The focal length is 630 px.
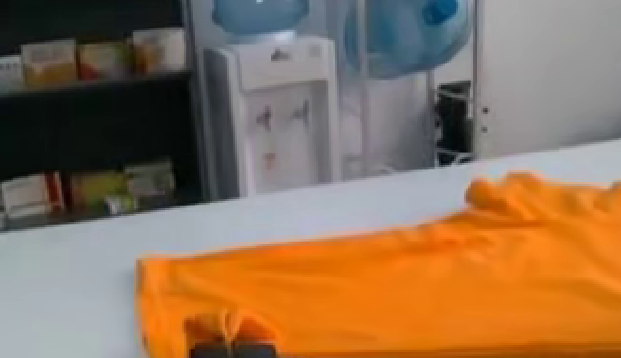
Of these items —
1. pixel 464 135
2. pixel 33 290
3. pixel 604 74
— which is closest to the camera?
pixel 33 290

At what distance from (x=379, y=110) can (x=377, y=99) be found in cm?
3.8

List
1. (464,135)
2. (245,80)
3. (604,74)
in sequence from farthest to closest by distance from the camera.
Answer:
(604,74)
(464,135)
(245,80)

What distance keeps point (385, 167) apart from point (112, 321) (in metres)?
1.772

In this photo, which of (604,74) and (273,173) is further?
(604,74)

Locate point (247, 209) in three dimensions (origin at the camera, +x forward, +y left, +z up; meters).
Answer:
(0.686, 0.071, -0.033)

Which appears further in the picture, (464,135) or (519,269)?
(464,135)

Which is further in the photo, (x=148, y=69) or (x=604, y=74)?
(x=604, y=74)

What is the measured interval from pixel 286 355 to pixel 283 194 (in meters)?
0.327

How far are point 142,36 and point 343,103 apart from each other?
66.7 cm

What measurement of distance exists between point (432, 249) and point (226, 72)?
1.125 m

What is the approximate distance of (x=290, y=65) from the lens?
5.330ft

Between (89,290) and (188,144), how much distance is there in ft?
4.764

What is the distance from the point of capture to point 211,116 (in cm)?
177.5

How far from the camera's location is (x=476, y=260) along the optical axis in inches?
21.33

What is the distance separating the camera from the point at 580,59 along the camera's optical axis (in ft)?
7.698

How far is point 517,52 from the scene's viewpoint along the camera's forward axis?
226.3 cm

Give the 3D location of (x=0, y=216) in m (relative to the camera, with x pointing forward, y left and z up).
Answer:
(1.668, 0.886, -0.106)

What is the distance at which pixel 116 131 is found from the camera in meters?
1.858

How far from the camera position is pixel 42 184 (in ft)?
5.737

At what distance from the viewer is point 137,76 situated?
5.332ft

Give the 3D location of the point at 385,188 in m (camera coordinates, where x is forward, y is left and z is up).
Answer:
(0.729, -0.080, -0.011)

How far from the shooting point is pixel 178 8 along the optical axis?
71.50 inches
